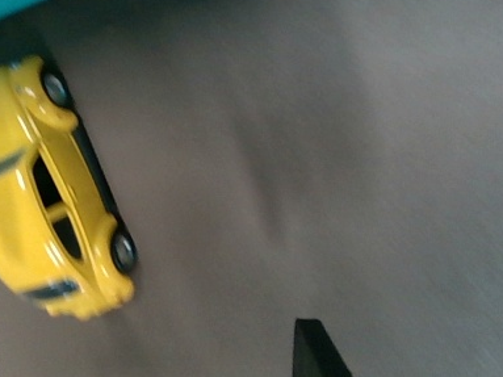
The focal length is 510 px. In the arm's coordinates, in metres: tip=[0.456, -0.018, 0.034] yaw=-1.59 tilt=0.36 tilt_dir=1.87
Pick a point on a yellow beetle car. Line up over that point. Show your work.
Yellow beetle car: pixel (42, 188)
Spot straight below the gripper: (187, 288)
Offset right in the image ≈ -0.047 m
Offset up in the image ≈ 0.045 m
Image right, in the arm's axes = (cos(yaw), sin(yaw)) = (cos(-1.59), sin(-1.59)) = (-0.019, -1.000)
Image up, in the arm's axes = (-sin(yaw), cos(yaw)) = (1.000, -0.019)
Move = offset right * image right + offset up * image up = -0.047 * (-0.019, -1.000) + 0.045 * (1.000, -0.019) = (0.046, 0.046) m
New position = tip + move = (0.456, -0.018) + (0.046, 0.046) = (0.502, 0.028) m
Length of the move = sqrt(0.046^2 + 0.046^2) = 0.065 m
Lined up before the move (within 0.02 m)? 0.065 >= 0.02, so no
